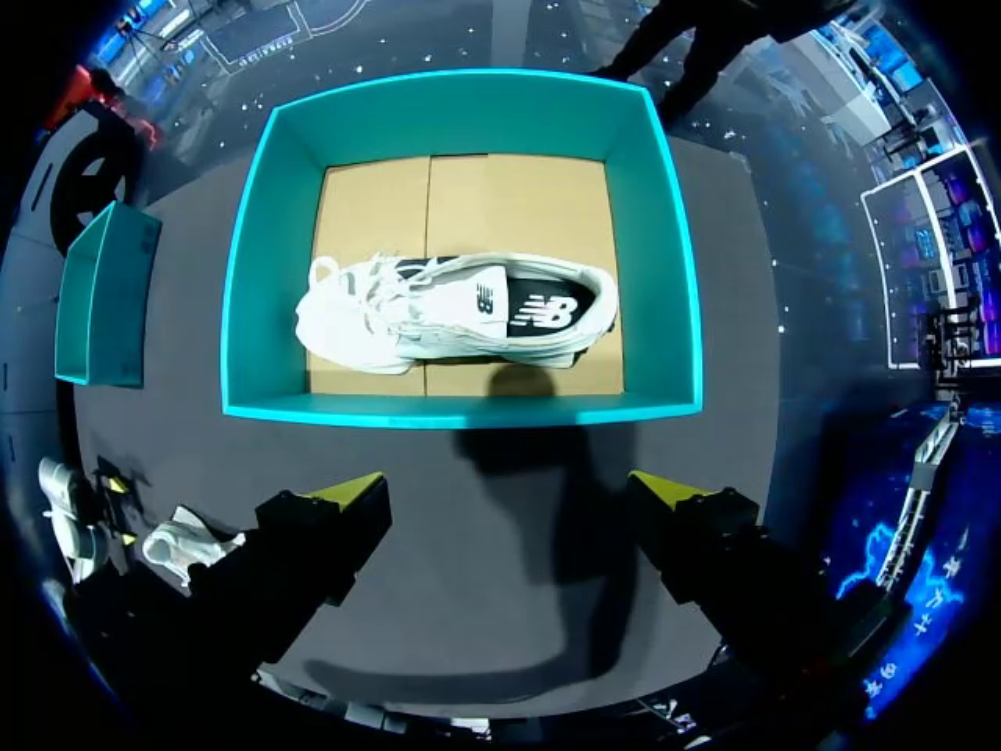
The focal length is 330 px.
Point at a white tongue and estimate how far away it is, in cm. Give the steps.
Location: (466, 298)
Edge pixels: (415, 301), (507, 301)
Apparent size = 507 - 415 = 92 px
True size ≈ 6.9 cm
Distance from the camera = focal length * true size / apparent size = 330 * 6.9 / 92 = 24.8 cm
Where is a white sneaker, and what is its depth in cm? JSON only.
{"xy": [380, 313], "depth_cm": 23.6}
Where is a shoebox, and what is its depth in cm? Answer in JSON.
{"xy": [446, 163], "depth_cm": 33.9}
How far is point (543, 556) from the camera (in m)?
0.340
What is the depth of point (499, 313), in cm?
23.7
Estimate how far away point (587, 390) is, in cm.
34.3
